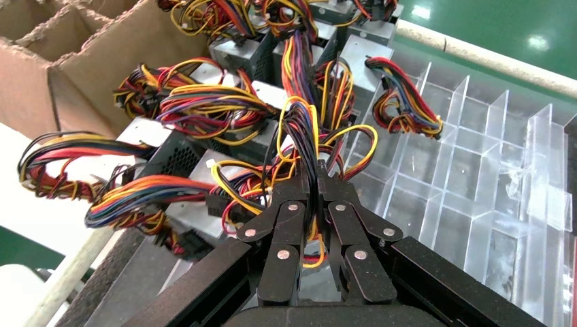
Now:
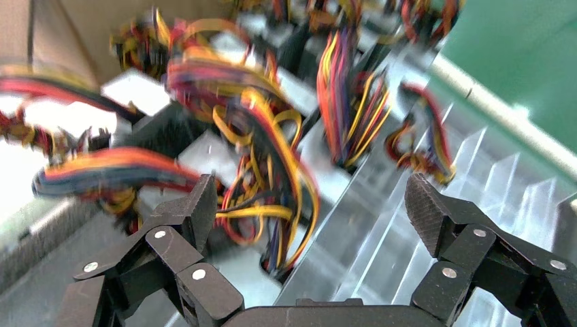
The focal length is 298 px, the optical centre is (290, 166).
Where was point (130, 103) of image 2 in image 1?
[141, 141]
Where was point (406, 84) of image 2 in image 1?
[369, 58]
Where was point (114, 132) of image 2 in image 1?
[134, 168]
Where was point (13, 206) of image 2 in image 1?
[78, 247]
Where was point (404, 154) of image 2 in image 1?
[393, 118]
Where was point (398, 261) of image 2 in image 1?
[413, 218]
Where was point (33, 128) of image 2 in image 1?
[75, 184]
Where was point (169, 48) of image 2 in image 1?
[158, 89]
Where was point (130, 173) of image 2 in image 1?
[154, 194]
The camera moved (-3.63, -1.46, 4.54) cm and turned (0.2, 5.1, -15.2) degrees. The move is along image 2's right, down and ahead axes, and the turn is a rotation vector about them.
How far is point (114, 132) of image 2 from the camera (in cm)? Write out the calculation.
In image 1: (134, 168)
Lens distortion: small
Without the rotation = (134, 168) rotated by (-0.2, -5.1, 15.2) degrees = (104, 122)
Parallax in x = 104 - 114 = -10 px
Pixels from centre = 104 - 290 = -186 px
Depth = (focal length · move right - pixels from centre · move ahead) / parallax = (298 · (-3.63) - (-186) · 4.54) / (-10) = (-1081.74 - (-844.44)) / (-10) = -237.3 / (-10) = 23.7 cm
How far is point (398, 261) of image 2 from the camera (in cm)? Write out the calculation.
In image 1: (413, 218)
Lens distortion: small
Without the rotation = (413, 218) rotated by (-0.2, -5.1, 15.2) degrees = (366, 244)
Parallax in x = 366 - 398 = -32 px
Pixels from centre = 366 - 290 = 76 px
Depth = (focal length · move right - pixels from centre · move ahead) / parallax = (298 · (-3.63) - 76 · 4.54) / (-32) = (-1081.74 - 345.04) / (-32) = -1426.78 / (-32) = 44.6 cm
